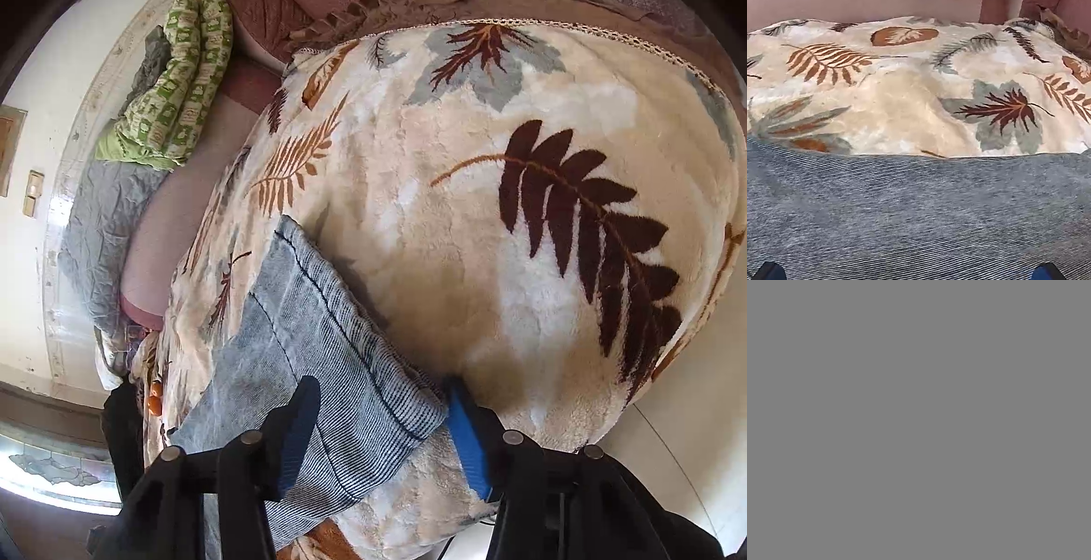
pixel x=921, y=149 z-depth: 248 mm
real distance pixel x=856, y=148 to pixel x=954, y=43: 333 mm
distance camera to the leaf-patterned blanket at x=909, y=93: 301 mm
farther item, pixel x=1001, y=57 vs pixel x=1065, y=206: pixel x=1001, y=57
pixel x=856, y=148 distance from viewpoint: 243 mm
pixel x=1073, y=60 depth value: 565 mm
